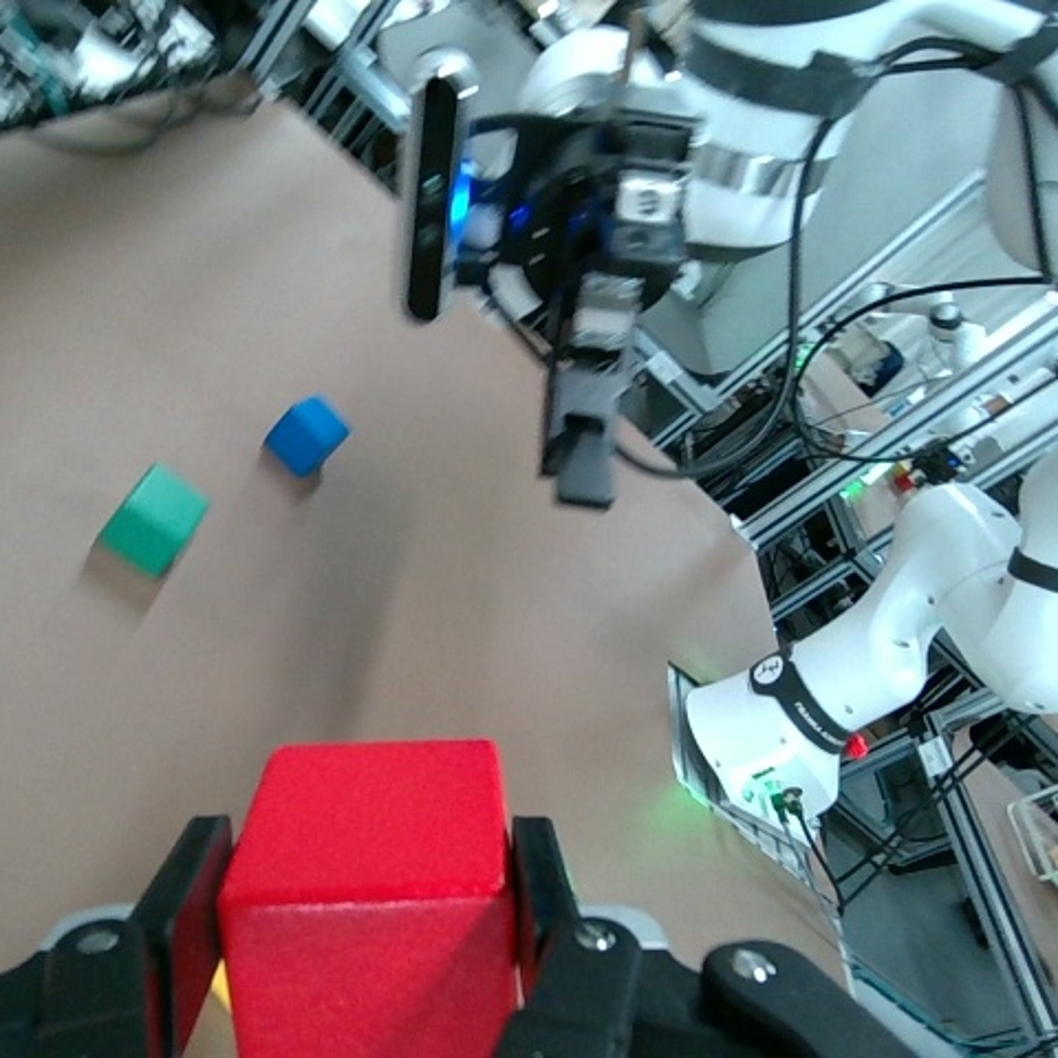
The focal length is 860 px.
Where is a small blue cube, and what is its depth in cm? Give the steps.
Location: (305, 439)
Edge pixels: (282, 460), (332, 410)
Apparent size = √((332 - 282)² + (460 - 410)²) = 71 px
Physical size ≈ 6.5 cm
Depth = focal length · physical size / apparent size = 860 · 6.5 / 71 = 78.7 cm
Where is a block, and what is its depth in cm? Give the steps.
Location: (366, 913)
Edge pixels: (221, 899), (512, 899)
Apparent size = 512 - 221 = 291 px
Physical size ≈ 4.6 cm
Depth = focal length · physical size / apparent size = 860 · 4.6 / 291 = 13.6 cm
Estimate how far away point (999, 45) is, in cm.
44.7
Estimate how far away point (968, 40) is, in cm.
45.0
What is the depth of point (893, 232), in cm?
194.1
